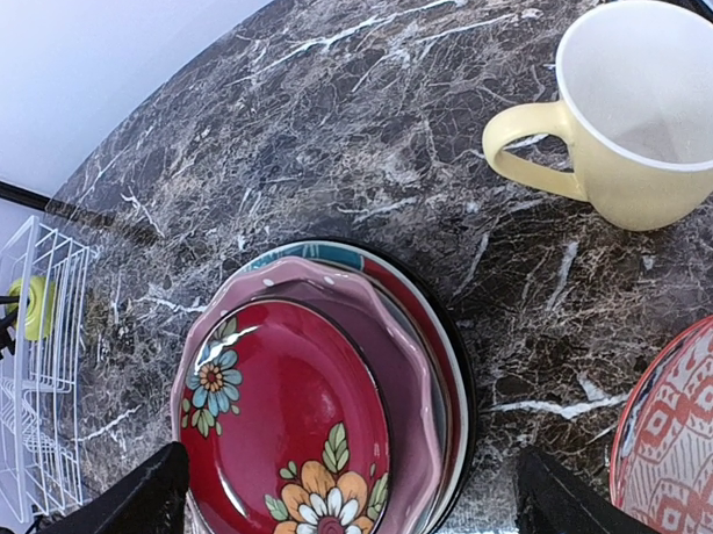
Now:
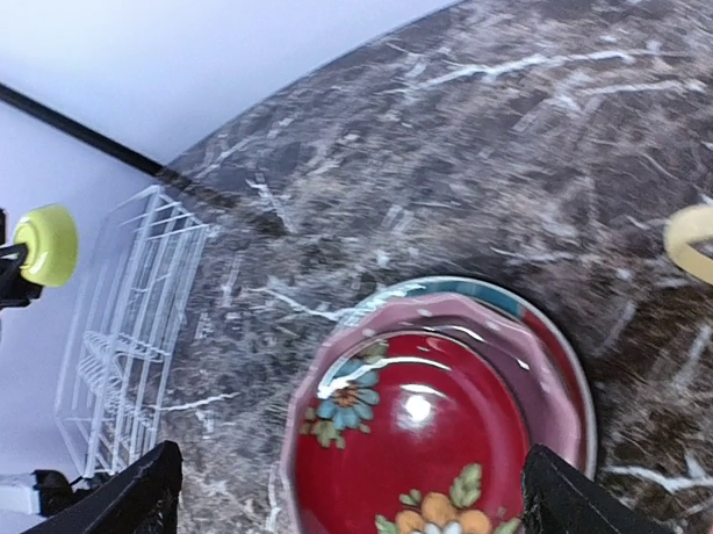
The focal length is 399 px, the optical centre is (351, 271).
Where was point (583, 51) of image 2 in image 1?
[416, 4]
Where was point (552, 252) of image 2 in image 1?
[397, 201]
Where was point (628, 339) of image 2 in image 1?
[489, 271]
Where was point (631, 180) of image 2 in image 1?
[468, 114]
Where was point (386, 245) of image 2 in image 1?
[243, 229]
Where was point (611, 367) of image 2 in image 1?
[476, 303]
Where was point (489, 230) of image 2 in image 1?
[334, 192]
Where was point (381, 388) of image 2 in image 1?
[241, 365]
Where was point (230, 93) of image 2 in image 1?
[99, 112]
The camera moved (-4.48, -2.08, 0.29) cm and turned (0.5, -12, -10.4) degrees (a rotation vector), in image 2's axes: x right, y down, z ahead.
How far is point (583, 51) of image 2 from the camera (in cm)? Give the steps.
In image 1: (416, 4)
Lens distortion: too large to triangulate
Estimated depth ≈ 27.0 cm
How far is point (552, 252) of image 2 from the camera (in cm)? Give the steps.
In image 1: (397, 201)
Lens distortion: too large to triangulate
Estimated depth ≈ 24.9 cm
